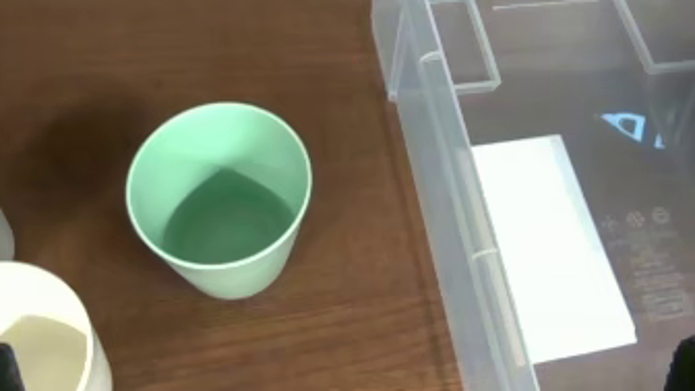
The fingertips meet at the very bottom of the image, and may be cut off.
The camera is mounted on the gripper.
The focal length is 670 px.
<question>Tool tip moves 11 inches along its heading. Still short of the green cup seen at (220, 166) afterwards? Yes or no?</question>
<answer>No</answer>
<question>Need the left-right offset of the green cup seen at (220, 166) wrt the fingertips. Reply in plain English.</question>
<answer>It comes to 2.6 inches left.</answer>
